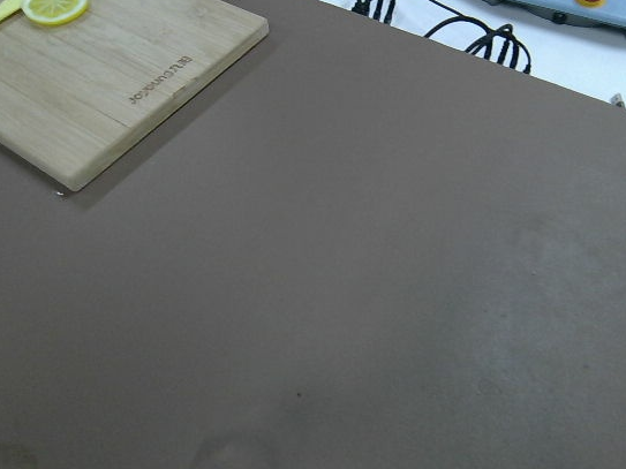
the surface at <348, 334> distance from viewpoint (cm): 34
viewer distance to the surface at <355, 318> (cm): 34
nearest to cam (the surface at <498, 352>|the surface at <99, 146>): surface at <498, 352>
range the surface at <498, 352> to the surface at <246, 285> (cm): 17
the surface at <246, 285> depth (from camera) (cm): 36
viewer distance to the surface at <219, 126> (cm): 45
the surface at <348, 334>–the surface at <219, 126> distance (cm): 22
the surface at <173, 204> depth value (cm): 41
